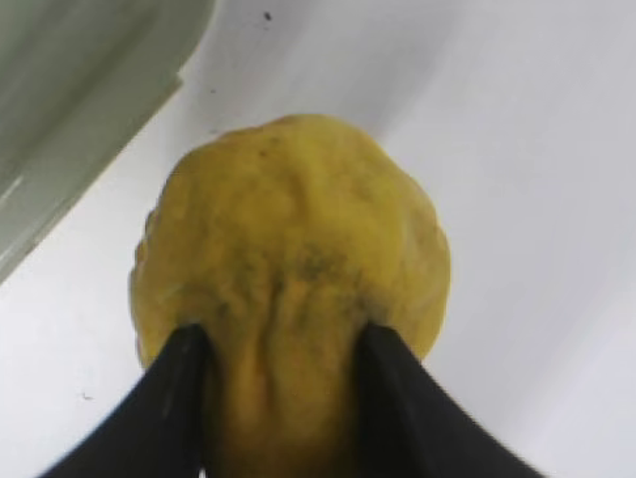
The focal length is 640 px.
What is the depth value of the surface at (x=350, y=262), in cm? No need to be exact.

11 cm

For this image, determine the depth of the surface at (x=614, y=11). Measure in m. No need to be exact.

0.21 m

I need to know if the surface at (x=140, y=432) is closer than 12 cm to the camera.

Yes

